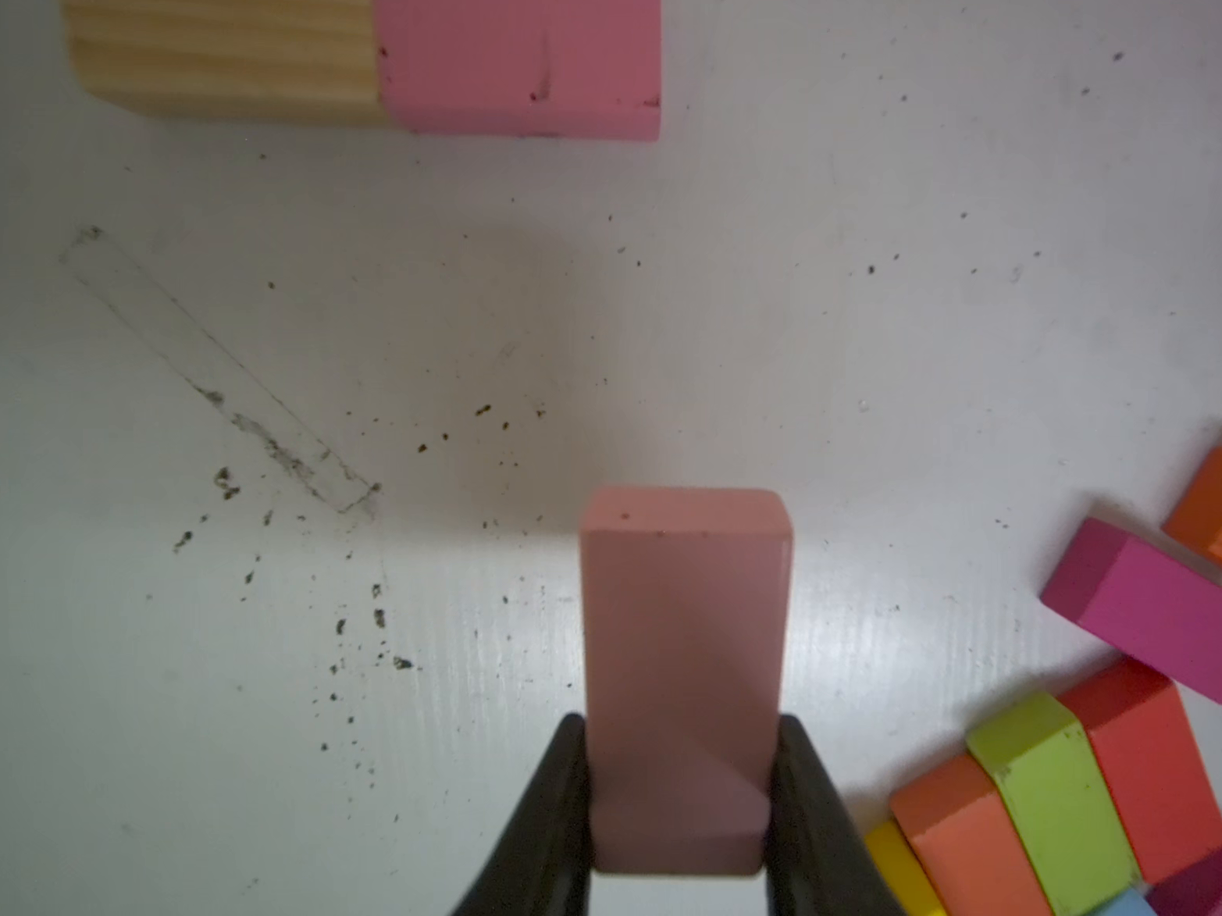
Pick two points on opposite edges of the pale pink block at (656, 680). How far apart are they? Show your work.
Physical size ≈ 2.8 cm
Edge pixels: (587, 679), (780, 683)
Size in the image = √((780 - 587)² + (683 - 679)²) = 193 px
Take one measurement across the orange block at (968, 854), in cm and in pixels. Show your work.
Physical size ≈ 2.9 cm
Edge pixels: (929, 875), (1015, 830)
Size in the image = √((1015 - 929)² + (875 - 830)²) = 97 px
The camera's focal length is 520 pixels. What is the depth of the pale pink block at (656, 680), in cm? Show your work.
Depth = focal length × physical size / size in the image = 520 × 2.8 / 193 = 7.5 cm
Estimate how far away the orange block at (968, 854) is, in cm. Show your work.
Depth = focal length × physical size / size in the image = 520 × 2.9 / 97 = 15.5 cm
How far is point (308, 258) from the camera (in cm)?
12.7
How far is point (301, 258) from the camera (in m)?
0.127
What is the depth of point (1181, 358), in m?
0.150
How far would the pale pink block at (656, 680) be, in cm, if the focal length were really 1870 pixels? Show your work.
Depth = focal length × physical size / size in the image = 1870 × 2.8 / 193 = 27.1 cm
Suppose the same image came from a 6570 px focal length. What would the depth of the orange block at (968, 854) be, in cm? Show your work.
Depth = focal length × physical size / size in the image = 6570 × 2.9 / 97 = 196.4 cm
